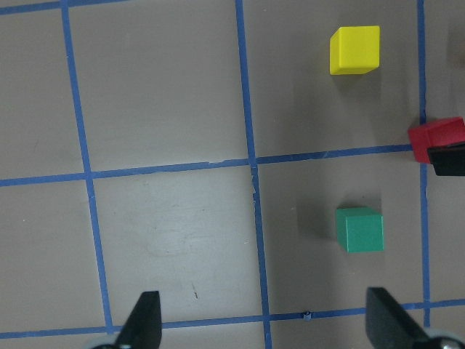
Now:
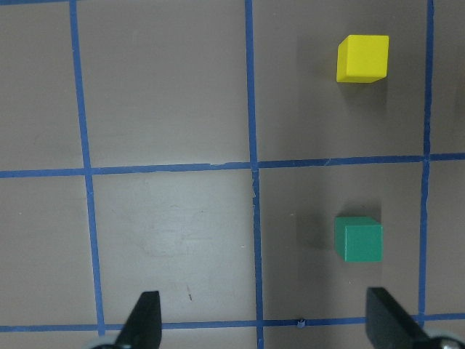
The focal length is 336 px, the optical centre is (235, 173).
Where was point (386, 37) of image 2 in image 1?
[377, 27]
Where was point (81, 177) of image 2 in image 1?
[82, 181]
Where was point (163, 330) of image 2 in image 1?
[169, 329]
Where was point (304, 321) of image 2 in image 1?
[310, 314]
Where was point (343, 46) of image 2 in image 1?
[335, 39]
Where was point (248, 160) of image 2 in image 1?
[246, 156]
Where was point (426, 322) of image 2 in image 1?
[431, 309]
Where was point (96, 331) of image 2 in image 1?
[105, 333]
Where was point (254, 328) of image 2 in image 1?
[261, 323]
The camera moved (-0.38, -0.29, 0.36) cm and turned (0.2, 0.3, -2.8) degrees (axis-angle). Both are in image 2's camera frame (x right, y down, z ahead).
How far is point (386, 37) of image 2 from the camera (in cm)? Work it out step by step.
Same point in image 1: (377, 27)
Lens distortion: small
Without the rotation = (377, 27) rotated by (-0.2, -0.3, 2.8) degrees = (382, 36)
Shift in x = 382 − 386 = -4 px, too small to triangulate
Depth ≈ 40.8 cm
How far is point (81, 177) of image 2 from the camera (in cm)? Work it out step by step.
Same point in image 1: (82, 181)
Lens distortion: small
Without the rotation = (82, 181) rotated by (-0.2, -0.3, 2.8) degrees = (80, 175)
Shift in y = 175 − 177 = -2 px, too small to triangulate
Depth ≈ 48.7 cm
